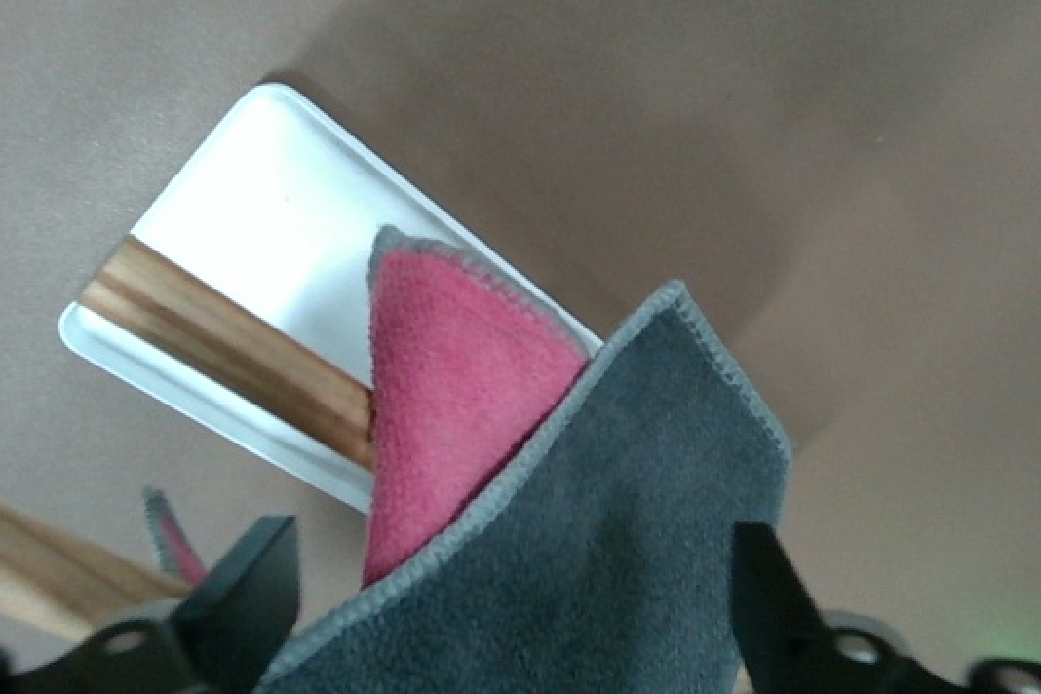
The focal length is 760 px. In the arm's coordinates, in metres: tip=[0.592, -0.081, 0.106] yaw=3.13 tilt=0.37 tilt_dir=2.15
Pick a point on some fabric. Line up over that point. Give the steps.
Fabric: at (472, 361)
Where the gripper would land: (516, 567)
Offset right in the image ≈ -0.006 m
Offset up in the image ≈ 0.046 m
Image right, in the arm's axes = (cos(yaw), sin(yaw)) = (cos(3.13), sin(3.13)) = (-1.000, 0.012)
Image up, in the arm's axes = (-sin(yaw), cos(yaw)) = (-0.012, -1.000)
Move = offset right * image right + offset up * image up = -0.006 * (-1.000, 0.012) + 0.046 * (-0.012, -1.000) = (0.005, -0.046) m
Goal = tip + move = (0.592, -0.081) + (0.005, -0.046) = (0.597, -0.127) m
Length of the move = sqrt(0.005^2 + (-0.046)^2) = 0.046 m
Lined up before the move (within 0.02 m)? 0.046 >= 0.02, so no
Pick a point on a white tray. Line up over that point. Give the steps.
White tray: at (273, 213)
Where the gripper would land: (516, 567)
Offset right in the image ≈ -0.055 m
Offset up in the image ≈ 0.053 m
Image right, in the arm's axes = (cos(yaw), sin(yaw)) = (cos(3.13), sin(3.13)) = (-1.000, 0.012)
Image up, in the arm's axes = (-sin(yaw), cos(yaw)) = (-0.012, -1.000)
Move = offset right * image right + offset up * image up = -0.055 * (-1.000, 0.012) + 0.053 * (-0.012, -1.000) = (0.054, -0.054) m
Goal = tip + move = (0.592, -0.081) + (0.054, -0.054) = (0.646, -0.135) m
Length of the move = sqrt(0.054^2 + (-0.054)^2) = 0.076 m
Lined up before the move (within 0.02 m)? 0.076 >= 0.02, so no
